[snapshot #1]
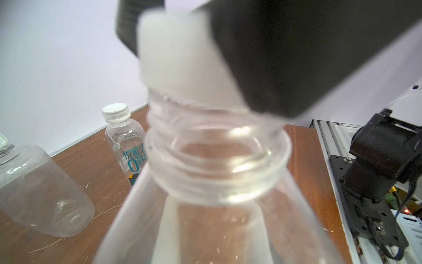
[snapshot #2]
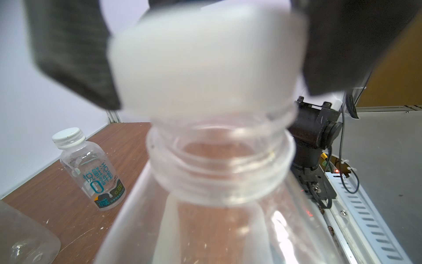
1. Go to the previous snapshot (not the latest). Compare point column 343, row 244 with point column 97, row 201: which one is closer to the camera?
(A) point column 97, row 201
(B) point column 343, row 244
B
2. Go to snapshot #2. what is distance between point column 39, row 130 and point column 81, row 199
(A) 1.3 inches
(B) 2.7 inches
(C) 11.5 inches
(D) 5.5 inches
C
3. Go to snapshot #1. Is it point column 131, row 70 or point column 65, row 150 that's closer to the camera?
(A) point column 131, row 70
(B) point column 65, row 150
B
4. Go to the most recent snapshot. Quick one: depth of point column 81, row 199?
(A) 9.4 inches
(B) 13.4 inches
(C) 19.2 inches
B
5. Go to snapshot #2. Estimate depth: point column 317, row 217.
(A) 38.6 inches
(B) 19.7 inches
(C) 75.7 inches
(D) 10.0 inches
D
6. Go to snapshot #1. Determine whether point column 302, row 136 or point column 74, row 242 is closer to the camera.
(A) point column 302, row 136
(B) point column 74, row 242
B
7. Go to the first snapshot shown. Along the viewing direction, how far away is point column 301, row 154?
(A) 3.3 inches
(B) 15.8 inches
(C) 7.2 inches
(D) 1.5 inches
B
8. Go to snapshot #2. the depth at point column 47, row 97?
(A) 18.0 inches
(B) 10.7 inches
A
